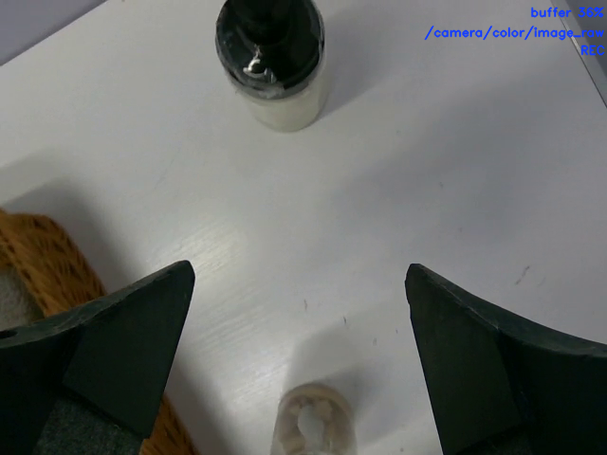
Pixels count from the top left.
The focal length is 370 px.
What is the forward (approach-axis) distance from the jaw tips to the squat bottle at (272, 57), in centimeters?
About 10.2 cm
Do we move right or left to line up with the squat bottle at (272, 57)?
Left
